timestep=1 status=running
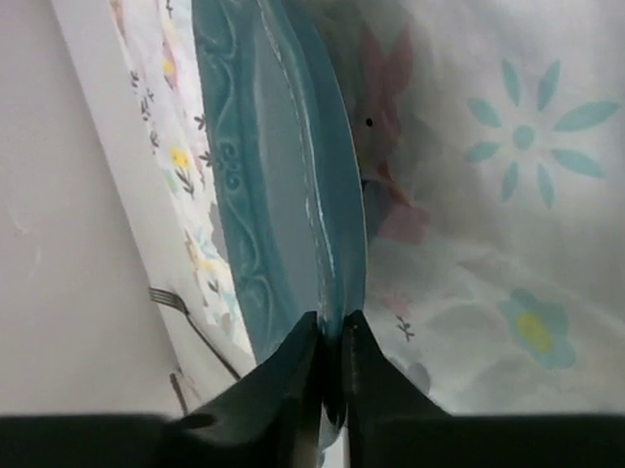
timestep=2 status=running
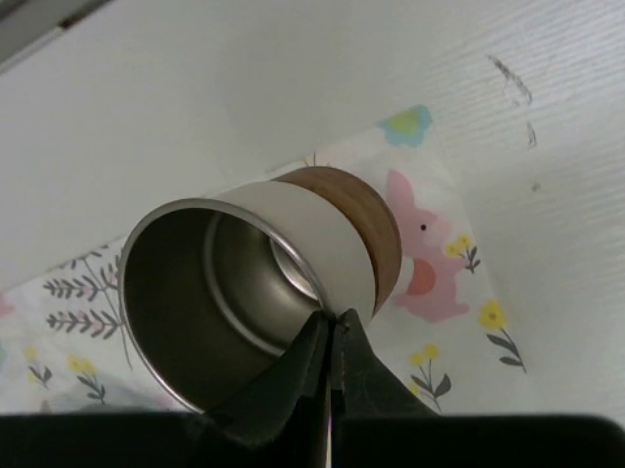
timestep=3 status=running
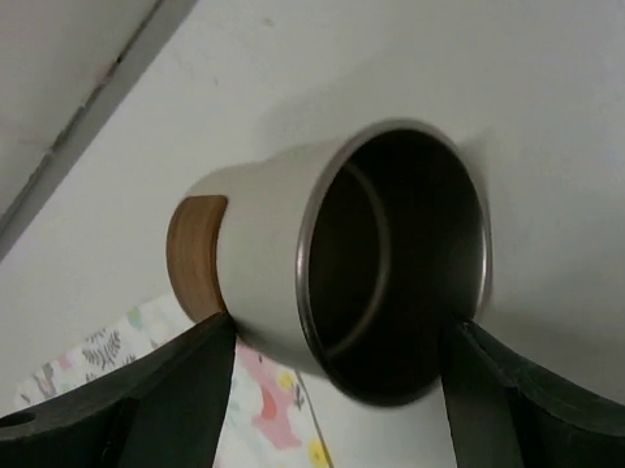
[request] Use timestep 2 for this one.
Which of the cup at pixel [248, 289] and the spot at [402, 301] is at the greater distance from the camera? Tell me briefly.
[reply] The spot at [402, 301], by depth.
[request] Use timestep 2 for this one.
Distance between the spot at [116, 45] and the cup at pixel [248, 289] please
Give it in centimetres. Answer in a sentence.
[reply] They're about 17.3 cm apart.
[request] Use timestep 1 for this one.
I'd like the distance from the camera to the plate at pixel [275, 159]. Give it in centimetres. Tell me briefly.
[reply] Roughly 23.7 cm from the viewpoint.
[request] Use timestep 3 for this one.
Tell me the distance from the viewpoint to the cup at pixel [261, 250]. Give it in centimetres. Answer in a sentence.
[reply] The depth is 13.1 cm.
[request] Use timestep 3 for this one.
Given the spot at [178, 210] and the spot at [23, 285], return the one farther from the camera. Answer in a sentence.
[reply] The spot at [23, 285] is farther.
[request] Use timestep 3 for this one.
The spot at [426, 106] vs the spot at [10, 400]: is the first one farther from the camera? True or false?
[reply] false
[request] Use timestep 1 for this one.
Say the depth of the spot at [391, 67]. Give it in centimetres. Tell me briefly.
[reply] Approximately 16.4 cm.
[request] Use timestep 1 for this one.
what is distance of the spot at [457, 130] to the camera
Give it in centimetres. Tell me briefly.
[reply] Estimated at 14.9 cm.
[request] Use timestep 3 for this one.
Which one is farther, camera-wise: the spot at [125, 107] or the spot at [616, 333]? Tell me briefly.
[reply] The spot at [125, 107], I'd say.
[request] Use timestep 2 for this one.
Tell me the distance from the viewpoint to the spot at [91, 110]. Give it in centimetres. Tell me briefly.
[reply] 31.3 cm from the camera.
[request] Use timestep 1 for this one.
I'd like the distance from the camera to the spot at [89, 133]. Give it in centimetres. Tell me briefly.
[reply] Maybe 66.9 cm.
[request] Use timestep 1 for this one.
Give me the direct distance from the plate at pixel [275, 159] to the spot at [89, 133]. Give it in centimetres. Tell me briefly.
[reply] roughly 51.3 cm
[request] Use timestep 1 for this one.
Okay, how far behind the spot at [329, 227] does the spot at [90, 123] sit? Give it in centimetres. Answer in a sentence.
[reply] My estimate is 52.8 cm.
